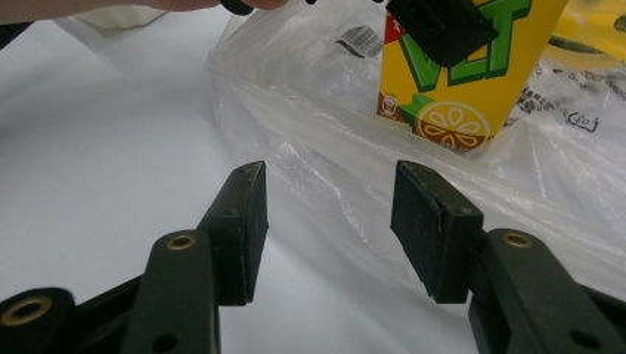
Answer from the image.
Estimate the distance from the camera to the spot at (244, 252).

2.9 inches.

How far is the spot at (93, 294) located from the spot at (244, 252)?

5.7 inches.

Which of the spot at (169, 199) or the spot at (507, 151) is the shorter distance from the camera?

The spot at (507, 151).

